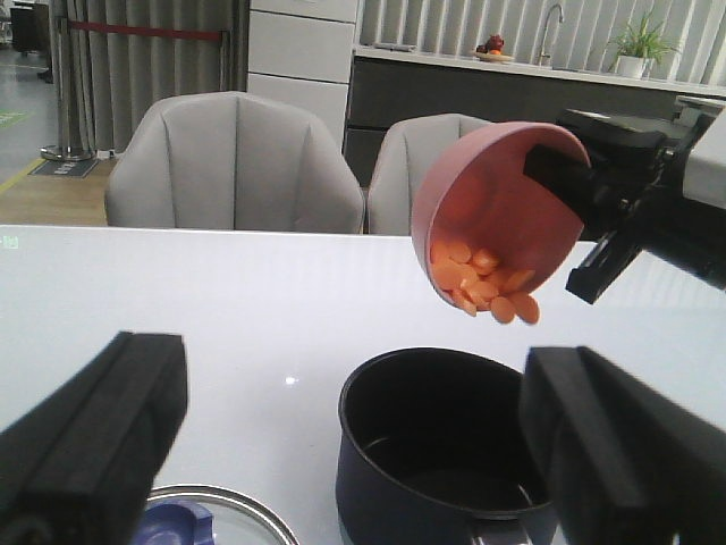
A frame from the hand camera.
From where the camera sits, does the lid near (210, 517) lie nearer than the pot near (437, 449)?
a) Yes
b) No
a) Yes

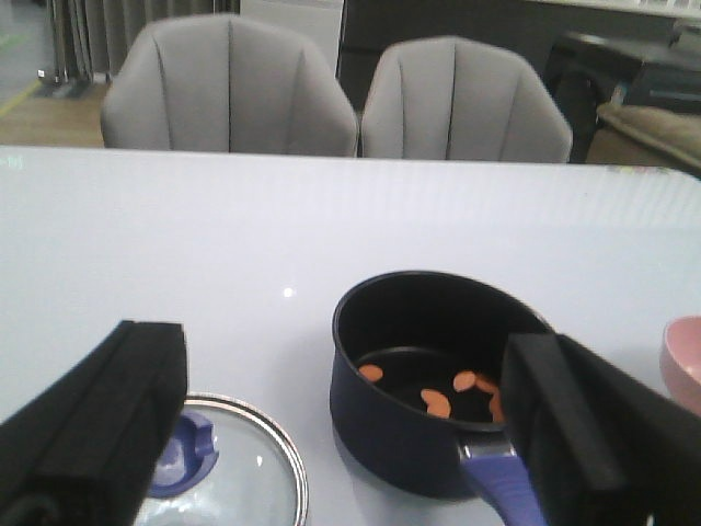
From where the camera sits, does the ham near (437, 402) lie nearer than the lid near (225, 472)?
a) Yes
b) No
b) No

